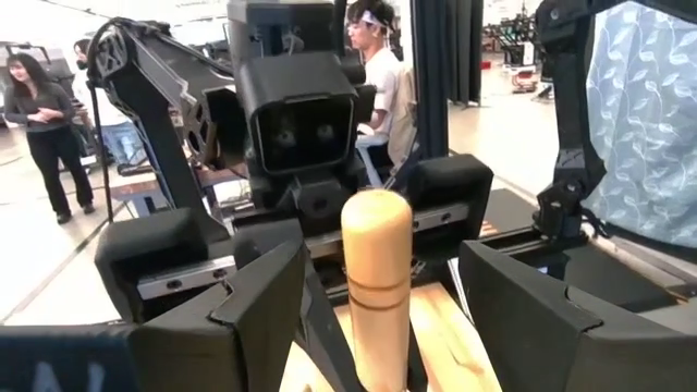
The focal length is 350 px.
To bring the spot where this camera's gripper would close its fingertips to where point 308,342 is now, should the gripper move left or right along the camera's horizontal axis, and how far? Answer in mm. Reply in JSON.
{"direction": "left", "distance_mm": 27}

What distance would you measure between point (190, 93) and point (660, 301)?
2.030 meters

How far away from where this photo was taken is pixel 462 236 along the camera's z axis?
0.662 feet

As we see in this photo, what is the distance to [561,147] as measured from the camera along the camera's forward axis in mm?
574

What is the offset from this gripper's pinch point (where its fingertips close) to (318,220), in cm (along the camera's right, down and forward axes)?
(-2.7, -0.8, 7.9)

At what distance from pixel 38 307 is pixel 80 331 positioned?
3.026 meters

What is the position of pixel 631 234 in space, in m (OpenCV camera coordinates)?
(1.510, 0.192, 1.879)

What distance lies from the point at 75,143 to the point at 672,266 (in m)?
4.652

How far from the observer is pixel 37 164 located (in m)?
3.210

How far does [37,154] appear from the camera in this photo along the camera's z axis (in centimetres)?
318.0

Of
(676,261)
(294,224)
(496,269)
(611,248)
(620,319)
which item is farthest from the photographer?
(611,248)

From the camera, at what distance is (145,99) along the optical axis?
43.0cm

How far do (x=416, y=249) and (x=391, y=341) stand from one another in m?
0.106

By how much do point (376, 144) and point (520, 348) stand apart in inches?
68.99

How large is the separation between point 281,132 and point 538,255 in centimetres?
58.2

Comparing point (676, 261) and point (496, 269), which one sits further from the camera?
point (676, 261)

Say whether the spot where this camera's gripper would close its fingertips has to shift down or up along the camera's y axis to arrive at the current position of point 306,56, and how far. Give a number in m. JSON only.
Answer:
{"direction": "up", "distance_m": 0.086}

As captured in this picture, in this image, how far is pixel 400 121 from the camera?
175.2 cm

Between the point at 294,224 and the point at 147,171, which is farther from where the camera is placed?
the point at 147,171

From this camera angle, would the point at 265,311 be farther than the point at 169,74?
No

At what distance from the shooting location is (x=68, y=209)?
11.279 feet

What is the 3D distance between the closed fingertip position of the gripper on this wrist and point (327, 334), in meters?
0.041

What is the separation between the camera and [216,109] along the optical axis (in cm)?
24.1

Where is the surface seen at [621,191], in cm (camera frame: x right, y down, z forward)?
(144.8, -4.2, 186.7)

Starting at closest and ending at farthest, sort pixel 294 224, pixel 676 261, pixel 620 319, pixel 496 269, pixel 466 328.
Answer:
1. pixel 620 319
2. pixel 496 269
3. pixel 294 224
4. pixel 466 328
5. pixel 676 261

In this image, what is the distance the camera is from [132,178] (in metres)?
1.470

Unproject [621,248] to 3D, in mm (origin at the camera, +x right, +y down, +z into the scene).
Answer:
(1482, 273, 1911)
